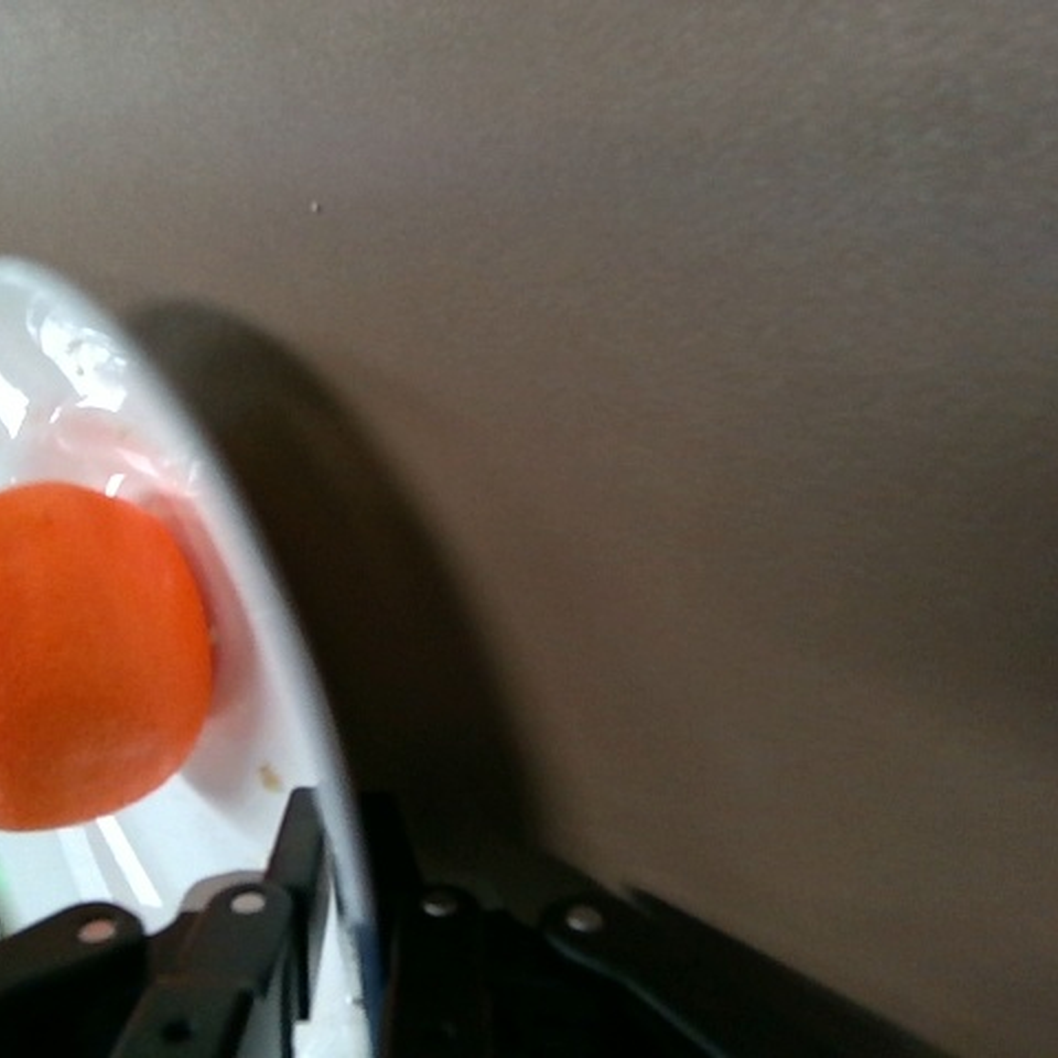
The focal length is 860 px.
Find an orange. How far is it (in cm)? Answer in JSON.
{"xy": [45, 622], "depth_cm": 15.3}
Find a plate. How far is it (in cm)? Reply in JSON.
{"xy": [31, 386], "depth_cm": 20.3}
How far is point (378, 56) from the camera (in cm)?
12.0
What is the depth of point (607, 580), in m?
0.110
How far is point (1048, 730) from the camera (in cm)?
7.5
